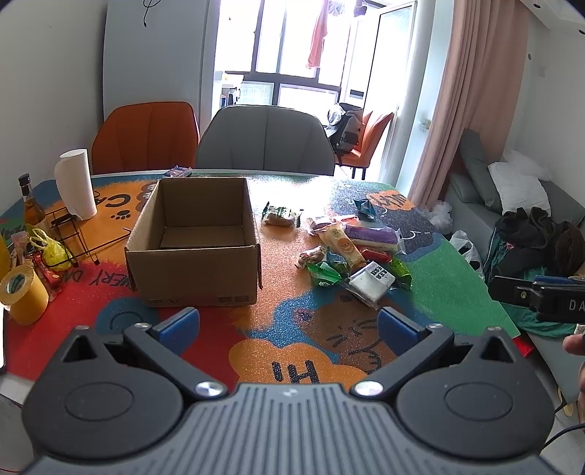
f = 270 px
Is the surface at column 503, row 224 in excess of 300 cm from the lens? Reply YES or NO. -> NO
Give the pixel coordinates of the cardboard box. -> column 194, row 238
